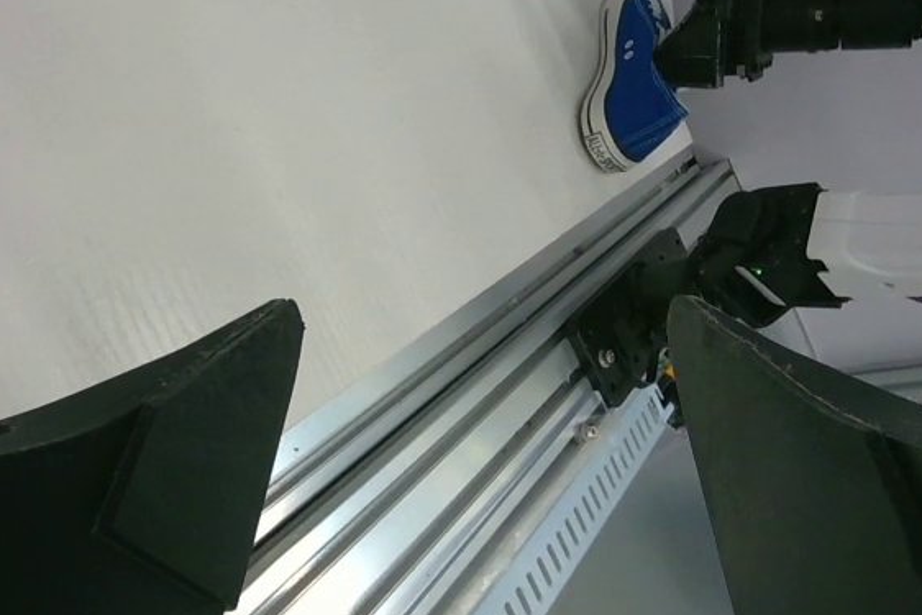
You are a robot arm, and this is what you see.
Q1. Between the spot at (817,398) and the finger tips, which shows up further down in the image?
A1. The spot at (817,398)

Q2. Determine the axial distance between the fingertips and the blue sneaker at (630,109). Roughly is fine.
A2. 0.32 meters

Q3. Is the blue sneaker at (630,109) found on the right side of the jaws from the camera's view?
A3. Yep

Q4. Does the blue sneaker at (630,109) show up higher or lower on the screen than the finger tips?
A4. Higher

